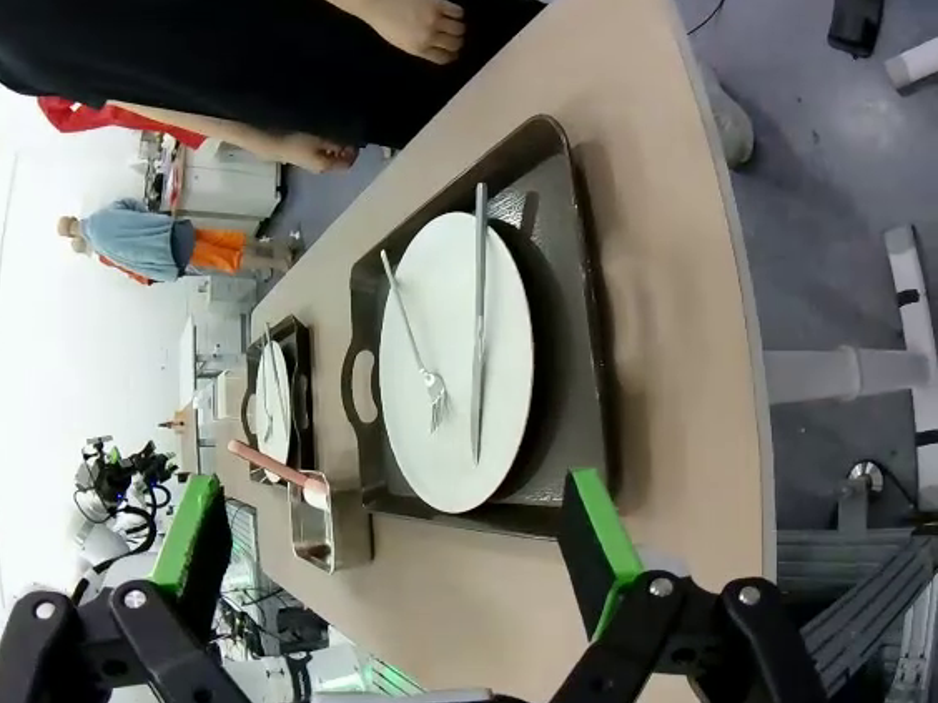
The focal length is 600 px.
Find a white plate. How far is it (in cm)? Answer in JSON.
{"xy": [436, 266], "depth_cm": 55.1}
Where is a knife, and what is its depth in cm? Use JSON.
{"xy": [481, 190], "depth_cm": 46.4}
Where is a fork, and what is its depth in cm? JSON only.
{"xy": [433, 383], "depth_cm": 55.0}
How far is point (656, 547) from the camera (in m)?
0.328
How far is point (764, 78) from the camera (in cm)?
105.2
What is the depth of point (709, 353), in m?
0.306
